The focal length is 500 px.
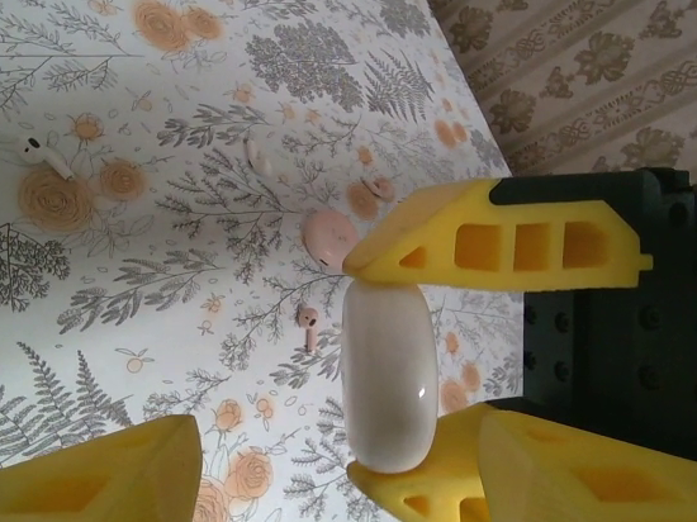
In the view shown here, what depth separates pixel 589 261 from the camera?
0.372 ft

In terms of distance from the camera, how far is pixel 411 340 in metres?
0.108

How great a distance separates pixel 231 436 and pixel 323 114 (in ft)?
0.989

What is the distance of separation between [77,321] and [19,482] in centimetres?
21.8

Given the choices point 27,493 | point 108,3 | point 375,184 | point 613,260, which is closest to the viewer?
point 27,493

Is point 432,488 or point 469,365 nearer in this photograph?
point 432,488

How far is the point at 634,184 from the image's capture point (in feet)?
0.365

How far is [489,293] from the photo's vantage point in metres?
0.565

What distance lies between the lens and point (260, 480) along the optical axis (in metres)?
0.304

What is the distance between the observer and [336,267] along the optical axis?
0.408m

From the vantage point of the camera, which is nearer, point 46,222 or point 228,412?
point 46,222

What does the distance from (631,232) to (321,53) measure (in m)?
0.446

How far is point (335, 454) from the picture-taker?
34.9 cm

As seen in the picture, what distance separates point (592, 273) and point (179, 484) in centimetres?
9.5

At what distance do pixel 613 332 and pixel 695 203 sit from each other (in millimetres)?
43

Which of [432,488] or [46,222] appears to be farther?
[46,222]

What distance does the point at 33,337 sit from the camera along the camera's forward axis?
9.62 inches

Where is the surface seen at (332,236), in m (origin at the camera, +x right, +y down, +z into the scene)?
(-0.013, -0.020, 0.390)

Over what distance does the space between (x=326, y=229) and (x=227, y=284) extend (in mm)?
94

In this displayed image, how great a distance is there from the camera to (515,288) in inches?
4.42

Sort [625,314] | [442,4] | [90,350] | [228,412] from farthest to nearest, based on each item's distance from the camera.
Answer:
1. [442,4]
2. [228,412]
3. [90,350]
4. [625,314]

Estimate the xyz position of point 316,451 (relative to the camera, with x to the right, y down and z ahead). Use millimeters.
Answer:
(-22, 130, 338)

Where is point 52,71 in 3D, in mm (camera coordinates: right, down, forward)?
(-184, -118, 296)
